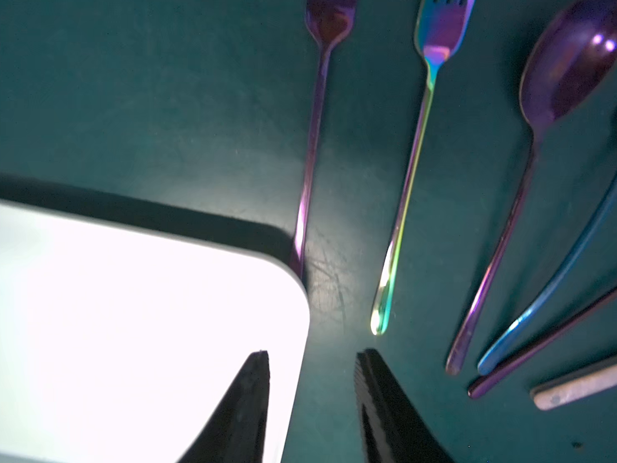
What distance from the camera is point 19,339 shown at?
193 millimetres

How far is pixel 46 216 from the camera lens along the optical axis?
0.159 meters

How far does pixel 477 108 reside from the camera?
0.475 ft

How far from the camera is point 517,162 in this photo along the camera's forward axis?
0.154 metres

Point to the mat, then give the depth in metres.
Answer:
(125,84), 0.141 metres

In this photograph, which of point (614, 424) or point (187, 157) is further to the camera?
point (614, 424)

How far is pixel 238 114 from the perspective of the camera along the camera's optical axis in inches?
5.74

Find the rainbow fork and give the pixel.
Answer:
[418, 149]

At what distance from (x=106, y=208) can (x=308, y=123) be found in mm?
127

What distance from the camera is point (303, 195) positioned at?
0.523 ft

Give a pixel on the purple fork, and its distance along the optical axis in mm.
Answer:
(314, 140), 150 mm

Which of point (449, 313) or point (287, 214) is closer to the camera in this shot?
point (287, 214)

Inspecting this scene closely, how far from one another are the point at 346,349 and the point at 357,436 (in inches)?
2.97

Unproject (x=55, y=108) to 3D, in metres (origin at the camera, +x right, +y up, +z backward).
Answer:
(-0.135, 0.061, -0.145)

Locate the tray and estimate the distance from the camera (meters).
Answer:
(81,299), 0.182 meters

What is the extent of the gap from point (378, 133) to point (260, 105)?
6.4cm

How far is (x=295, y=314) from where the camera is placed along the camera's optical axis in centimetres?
17.6

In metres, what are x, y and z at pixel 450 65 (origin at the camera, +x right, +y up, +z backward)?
(0.071, 0.078, -0.138)

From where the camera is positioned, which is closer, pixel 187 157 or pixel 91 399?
pixel 187 157

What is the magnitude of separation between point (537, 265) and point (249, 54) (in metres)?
0.201

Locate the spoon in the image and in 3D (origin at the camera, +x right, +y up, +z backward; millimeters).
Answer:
(578, 53), at (118, 73, -121)

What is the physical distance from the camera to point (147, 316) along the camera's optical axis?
0.608 feet
